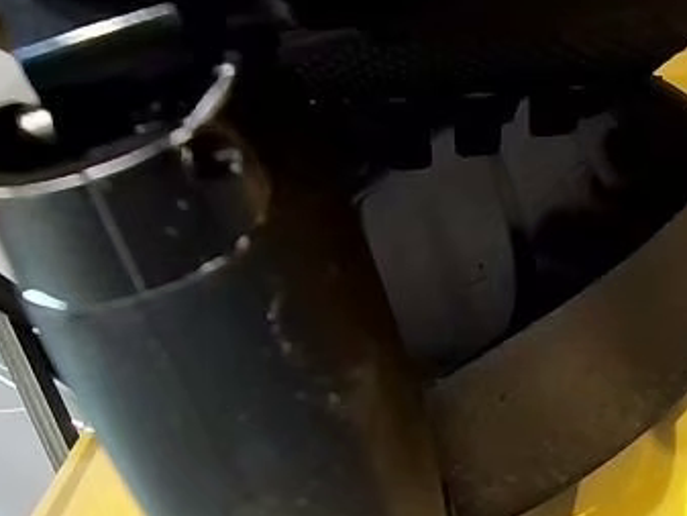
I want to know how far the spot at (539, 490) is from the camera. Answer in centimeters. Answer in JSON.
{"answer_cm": 9}
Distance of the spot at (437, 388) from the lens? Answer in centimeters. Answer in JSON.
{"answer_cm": 9}
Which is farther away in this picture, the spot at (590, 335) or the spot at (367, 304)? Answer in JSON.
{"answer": "spot at (590, 335)"}
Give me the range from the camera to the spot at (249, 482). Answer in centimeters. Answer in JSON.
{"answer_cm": 6}
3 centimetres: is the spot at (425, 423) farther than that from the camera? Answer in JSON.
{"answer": true}
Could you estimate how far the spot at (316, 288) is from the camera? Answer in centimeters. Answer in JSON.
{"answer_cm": 6}
